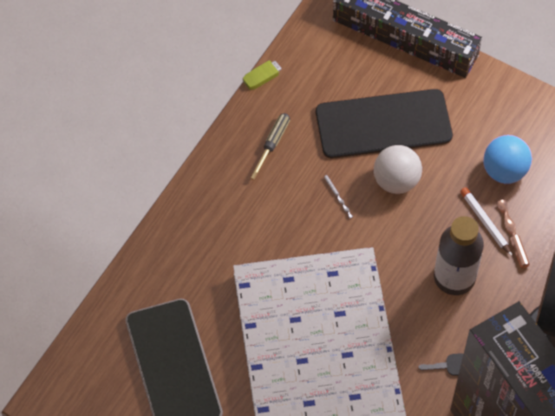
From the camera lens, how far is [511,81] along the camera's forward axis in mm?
2054

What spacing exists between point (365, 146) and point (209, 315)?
0.286 meters

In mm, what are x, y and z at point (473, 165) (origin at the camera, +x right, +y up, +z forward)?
(236, 51, 1997)

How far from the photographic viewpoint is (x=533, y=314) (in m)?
1.864

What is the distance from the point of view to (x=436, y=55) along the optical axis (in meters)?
2.046

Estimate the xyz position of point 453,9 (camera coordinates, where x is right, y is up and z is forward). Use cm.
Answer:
(32.6, 36.6, 307.5)

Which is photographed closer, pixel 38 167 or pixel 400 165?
pixel 400 165

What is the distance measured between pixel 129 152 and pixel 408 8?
0.983 meters

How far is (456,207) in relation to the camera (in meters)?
1.969

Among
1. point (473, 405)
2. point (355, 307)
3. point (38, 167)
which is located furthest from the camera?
point (38, 167)

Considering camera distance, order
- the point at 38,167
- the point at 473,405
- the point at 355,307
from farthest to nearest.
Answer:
the point at 38,167 > the point at 355,307 > the point at 473,405

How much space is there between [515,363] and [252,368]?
1.103 ft

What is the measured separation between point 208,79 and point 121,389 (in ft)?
4.018

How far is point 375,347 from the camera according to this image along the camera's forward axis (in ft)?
6.100

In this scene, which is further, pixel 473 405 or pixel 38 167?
pixel 38 167

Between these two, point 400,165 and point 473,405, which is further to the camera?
point 400,165

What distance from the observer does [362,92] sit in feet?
6.715

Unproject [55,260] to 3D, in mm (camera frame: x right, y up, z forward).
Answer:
(-378, -89, 2828)

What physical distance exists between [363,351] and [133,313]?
0.874 ft

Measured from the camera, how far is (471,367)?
1708 millimetres

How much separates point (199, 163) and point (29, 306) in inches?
34.56

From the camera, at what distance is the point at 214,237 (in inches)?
76.81

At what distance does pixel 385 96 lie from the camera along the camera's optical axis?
6.673 ft
